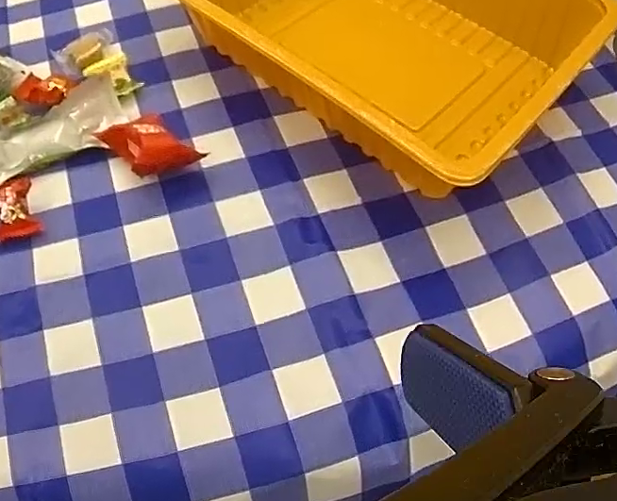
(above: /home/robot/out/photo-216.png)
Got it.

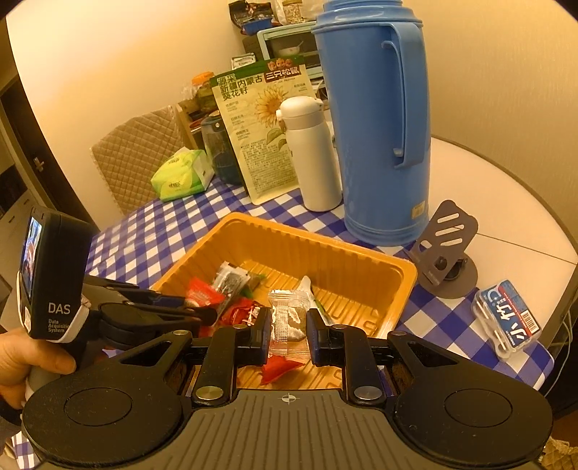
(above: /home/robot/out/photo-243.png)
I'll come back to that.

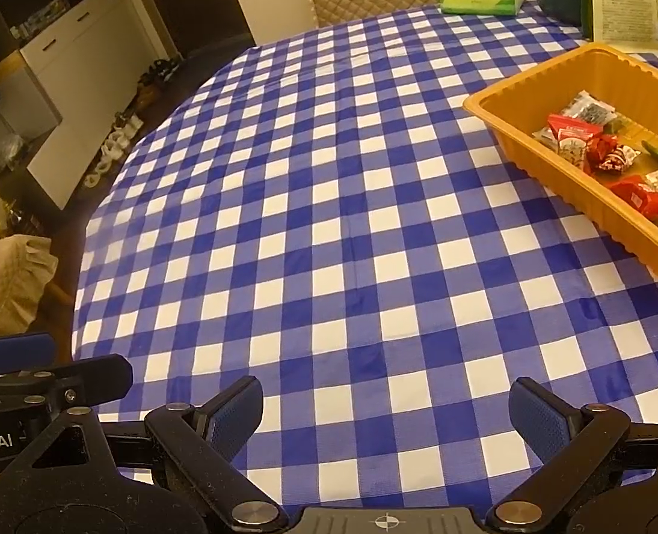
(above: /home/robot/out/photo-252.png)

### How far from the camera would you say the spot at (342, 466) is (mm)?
286 millimeters

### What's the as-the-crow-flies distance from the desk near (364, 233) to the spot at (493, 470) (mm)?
237 millimeters

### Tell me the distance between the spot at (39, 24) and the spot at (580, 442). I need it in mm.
3118 millimeters

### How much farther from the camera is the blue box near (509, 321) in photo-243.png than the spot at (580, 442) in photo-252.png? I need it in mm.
135 millimeters

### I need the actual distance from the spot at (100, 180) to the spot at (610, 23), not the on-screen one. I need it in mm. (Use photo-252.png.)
2452 millimeters

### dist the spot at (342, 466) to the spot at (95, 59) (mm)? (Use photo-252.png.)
2916 millimeters

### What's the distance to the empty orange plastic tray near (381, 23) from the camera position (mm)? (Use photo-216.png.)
519 millimeters

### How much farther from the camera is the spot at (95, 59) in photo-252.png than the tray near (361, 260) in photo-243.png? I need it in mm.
2057 millimeters

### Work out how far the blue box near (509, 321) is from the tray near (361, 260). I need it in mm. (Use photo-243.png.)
183 millimeters

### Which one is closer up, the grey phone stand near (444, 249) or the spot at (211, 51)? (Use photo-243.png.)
the grey phone stand near (444, 249)

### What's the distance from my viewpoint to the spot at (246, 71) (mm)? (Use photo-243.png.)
420 millimeters

